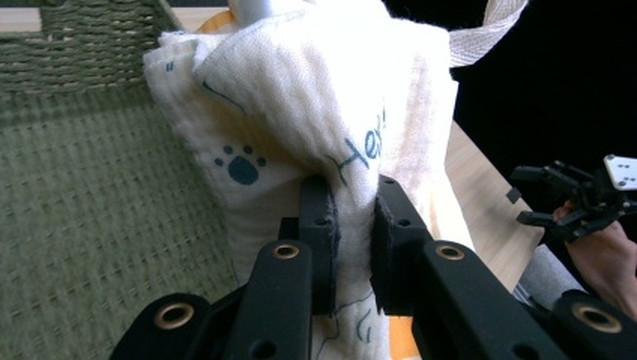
Compare the depth of the spot at pixel (293,255) and the spot at pixel (523,194); which is closer to the camera? Answer: The spot at pixel (293,255), by the look of it.
So how far away from us is the spot at pixel (138,90) in this picture in centimetres? Answer: 36.1 centimetres or so.
If I'm looking through this camera, how far away is the spot at pixel (96,183) in centimetres? Answer: The spot at pixel (96,183) sits about 29.4 centimetres away.
Could you check which is nearer to the camera, the spot at pixel (343,56) or the spot at pixel (140,63)? Answer: The spot at pixel (343,56).
In three-dimensional space, how far apart are the spot at pixel (293,255) and the spot at pixel (138,90) in centimetres? Answer: They're about 37.0 centimetres apart.
